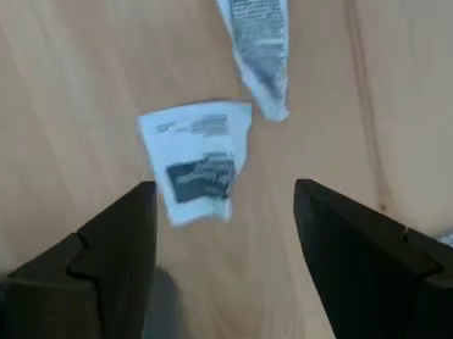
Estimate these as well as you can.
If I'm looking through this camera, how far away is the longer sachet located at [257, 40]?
16.2 centimetres
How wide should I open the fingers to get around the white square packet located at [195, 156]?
4.4 centimetres
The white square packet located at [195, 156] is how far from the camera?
18.1 centimetres
